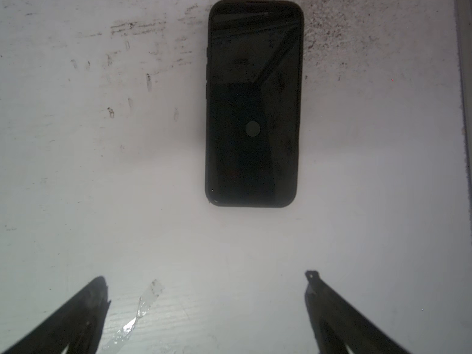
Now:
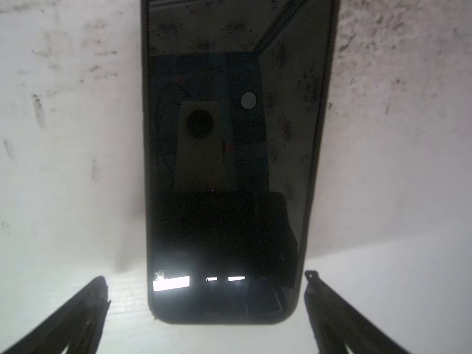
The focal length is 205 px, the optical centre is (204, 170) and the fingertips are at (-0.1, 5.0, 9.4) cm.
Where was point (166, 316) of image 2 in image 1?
[215, 199]
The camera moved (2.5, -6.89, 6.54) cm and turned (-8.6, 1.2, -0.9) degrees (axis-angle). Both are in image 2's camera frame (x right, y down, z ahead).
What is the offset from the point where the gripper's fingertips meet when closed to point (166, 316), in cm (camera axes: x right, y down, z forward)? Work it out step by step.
Match in image 1: (215, 199)
Lens distortion: small
Corrected for the turn = (215, 199) rotated by (8.6, -1.2, 0.9) degrees = (210, 168)
Shift in y = 168 − 316 = -148 px
Pixels from centre = 168 − 170 = -2 px
Depth = (focal length × move down − pixels from centre × move ahead) / shift = (205 × (-6.89) − (-2) × 6.54) / (-148) = (-1412.45 − (-13.08)) / (-148) = -1399.37 / (-148) = 9.5 cm
Right of the camera ≈ -1.8 cm
Down from the camera ≈ 6.3 cm
Offset = (right, down, depth) − fingertips = (-1.8, 6.3, 9.5) − (-0.1, 5.0, 9.4) = (-1.7, 1.3, 0.1) cm
If I closed now, would that point be between the fingertips? maybe
